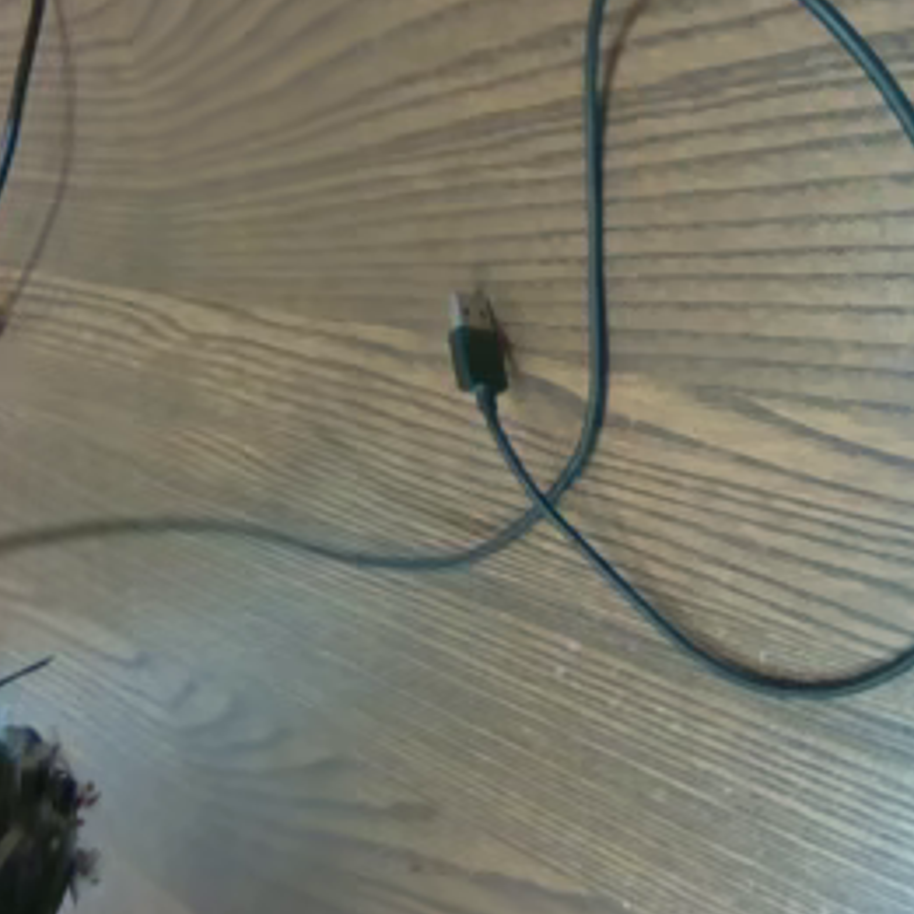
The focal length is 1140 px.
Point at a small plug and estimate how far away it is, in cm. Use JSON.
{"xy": [478, 344], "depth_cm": 33.0}
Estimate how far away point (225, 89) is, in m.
0.402
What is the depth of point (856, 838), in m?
0.286
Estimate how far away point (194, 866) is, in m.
0.505
